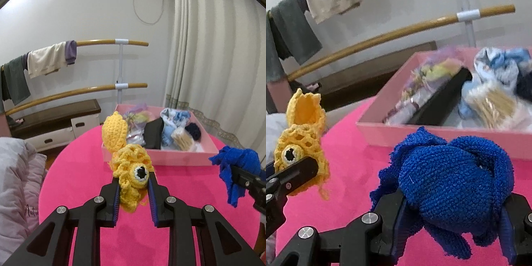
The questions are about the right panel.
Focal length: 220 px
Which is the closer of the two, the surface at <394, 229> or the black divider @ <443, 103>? surface at <394, 229>
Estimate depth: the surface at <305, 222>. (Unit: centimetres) 29.8
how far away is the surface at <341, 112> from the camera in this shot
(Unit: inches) 62.7
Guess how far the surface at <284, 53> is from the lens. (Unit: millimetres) 1431
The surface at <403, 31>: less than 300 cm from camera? Yes.
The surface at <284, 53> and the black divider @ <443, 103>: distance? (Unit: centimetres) 157.0
